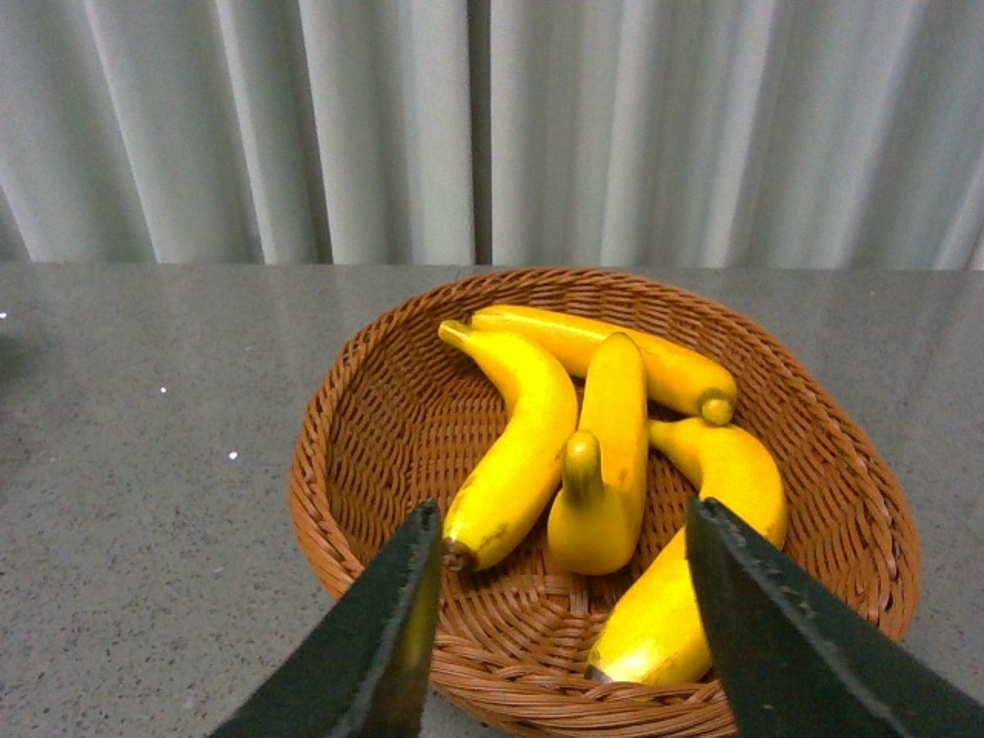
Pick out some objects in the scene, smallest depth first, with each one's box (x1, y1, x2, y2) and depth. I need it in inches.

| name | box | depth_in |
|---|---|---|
| yellow banana | [587, 418, 787, 686] | 8.4 |
| yellow banana | [547, 332, 649, 575] | 10.0 |
| yellow banana | [438, 320, 578, 570] | 11.0 |
| yellow banana | [470, 304, 738, 426] | 13.9 |
| brown wicker basket | [289, 268, 921, 738] | 14.4 |

